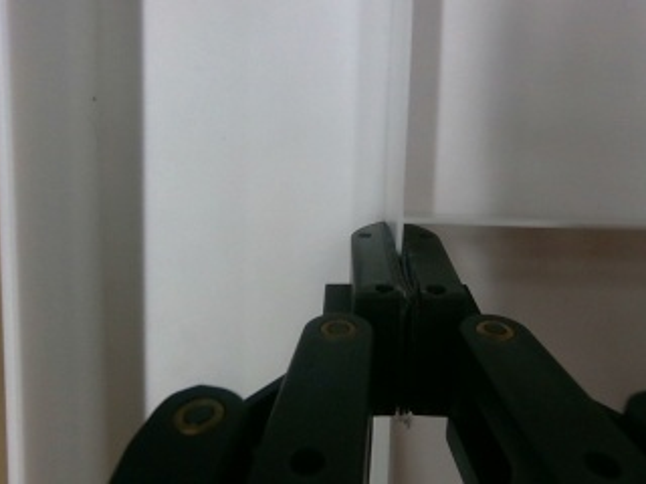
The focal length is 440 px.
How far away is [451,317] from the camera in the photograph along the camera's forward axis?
7.8 centimetres

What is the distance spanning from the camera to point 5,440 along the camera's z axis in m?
0.290

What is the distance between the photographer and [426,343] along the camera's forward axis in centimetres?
7.9

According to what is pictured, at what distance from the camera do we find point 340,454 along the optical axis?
0.049 meters

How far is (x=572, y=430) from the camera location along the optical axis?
0.165ft

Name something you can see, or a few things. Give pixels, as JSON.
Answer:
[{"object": "tray", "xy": [253, 152]}, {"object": "thin white partition wall", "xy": [400, 152]}]

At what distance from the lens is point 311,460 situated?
0.164ft

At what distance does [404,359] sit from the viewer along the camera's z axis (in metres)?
0.081

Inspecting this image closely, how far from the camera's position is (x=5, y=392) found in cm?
28.5
